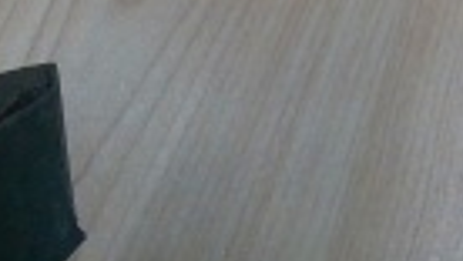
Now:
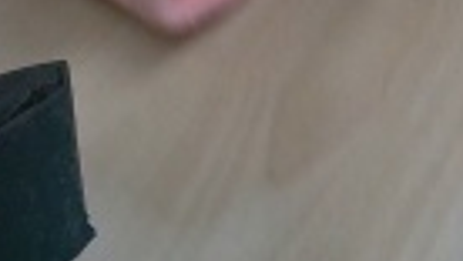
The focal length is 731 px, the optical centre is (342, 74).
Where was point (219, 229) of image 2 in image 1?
[64, 69]
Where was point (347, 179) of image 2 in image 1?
out of view
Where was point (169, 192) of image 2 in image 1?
out of view
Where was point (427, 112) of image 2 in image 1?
out of view
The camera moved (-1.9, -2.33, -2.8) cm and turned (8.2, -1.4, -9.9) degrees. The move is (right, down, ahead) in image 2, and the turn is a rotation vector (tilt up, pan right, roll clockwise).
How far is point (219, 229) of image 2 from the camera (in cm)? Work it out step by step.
Match in image 1: (64, 69)
Lens distortion: small
Corrected for the turn = (64, 69) rotated by (-8.2, 1.4, 9.9) degrees = (79, 127)
Shift in x = 79 - 219 = -140 px
Pixels from centre = 79 - 342 = -263 px
Depth = (focal length × move right - pixels from centre × move ahead) / shift = (731 × (-1.9) - (-263) × (-2.8)) / (-140) = (-1388.9 - 736.4) / (-140) = -2125.3 / (-140) = 15.2 cm
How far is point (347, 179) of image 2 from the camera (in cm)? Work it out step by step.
Match in image 1: out of view, so can't triangulate
Estimated depth ≈ 16.1 cm
